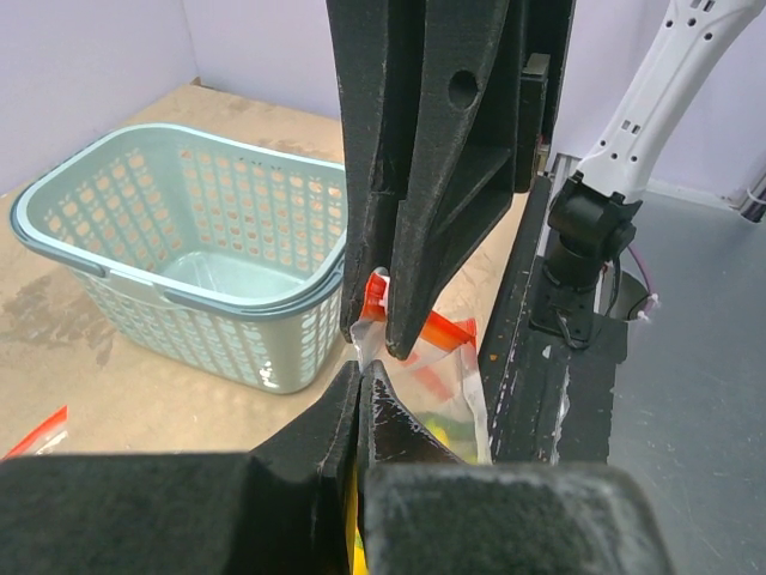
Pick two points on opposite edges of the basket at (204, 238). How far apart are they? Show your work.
Physical size ≈ 22.6 cm
Edge pixels: (155, 350), (207, 135)
Size in pixels = sqrt((207 - 155)^2 + (350 - 135)^2) = 221 px
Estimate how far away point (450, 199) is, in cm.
14.7
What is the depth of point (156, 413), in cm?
45.2
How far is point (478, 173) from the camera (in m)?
0.153
